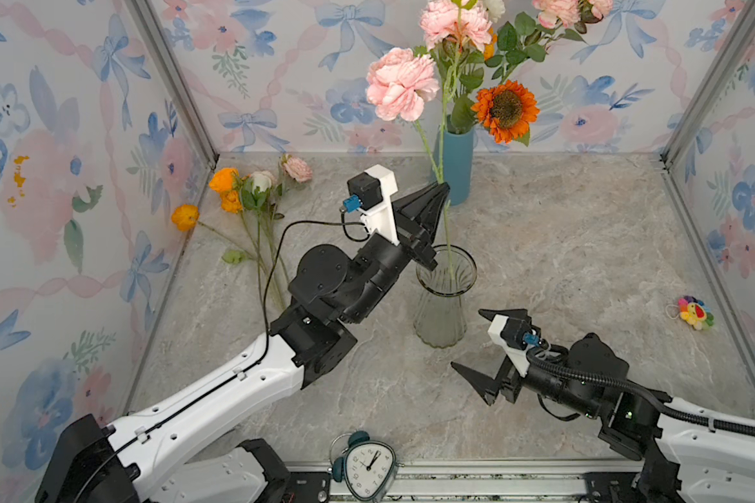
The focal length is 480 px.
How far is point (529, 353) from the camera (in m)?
0.680
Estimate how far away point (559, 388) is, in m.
0.657
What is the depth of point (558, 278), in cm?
101.7
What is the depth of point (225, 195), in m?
1.118
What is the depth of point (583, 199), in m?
1.153
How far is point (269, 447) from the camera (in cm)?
69.5
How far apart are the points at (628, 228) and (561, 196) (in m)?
0.164
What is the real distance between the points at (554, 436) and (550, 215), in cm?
48.5
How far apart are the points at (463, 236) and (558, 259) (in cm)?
21.1
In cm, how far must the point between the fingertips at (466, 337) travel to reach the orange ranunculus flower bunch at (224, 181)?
69.1
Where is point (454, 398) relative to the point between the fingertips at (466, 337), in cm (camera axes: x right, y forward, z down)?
-0.9, 11.6, 14.0
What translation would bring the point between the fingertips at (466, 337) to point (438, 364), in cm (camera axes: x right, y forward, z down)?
-3.5, 15.3, 9.2
